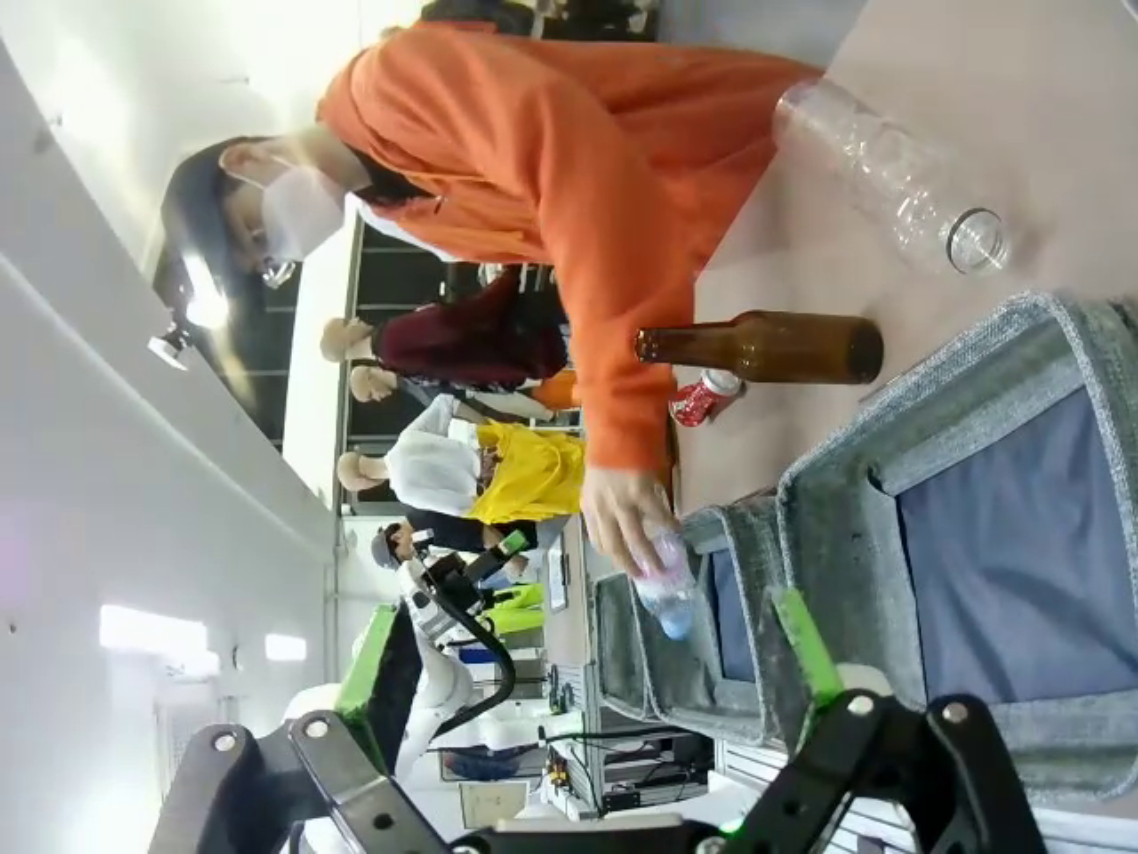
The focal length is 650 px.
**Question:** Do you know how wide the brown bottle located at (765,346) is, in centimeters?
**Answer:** ~5.1 centimeters.

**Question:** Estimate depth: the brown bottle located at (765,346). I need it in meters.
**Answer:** ~0.442 meters.

